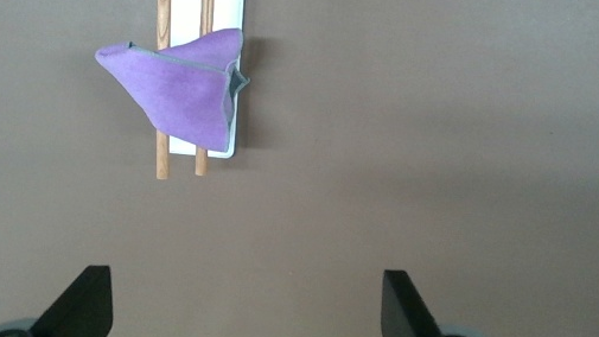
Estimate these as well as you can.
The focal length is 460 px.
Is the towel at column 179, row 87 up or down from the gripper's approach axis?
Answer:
Up
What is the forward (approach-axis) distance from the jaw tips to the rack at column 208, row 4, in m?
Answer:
Approx. 0.367 meters
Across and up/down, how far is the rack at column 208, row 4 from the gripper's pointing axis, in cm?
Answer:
Left by 6.8 centimeters and up by 16.2 centimeters
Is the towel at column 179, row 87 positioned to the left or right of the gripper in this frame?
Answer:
Left
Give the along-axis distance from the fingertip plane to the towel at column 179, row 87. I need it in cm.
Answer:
Approx. 34.3 centimeters
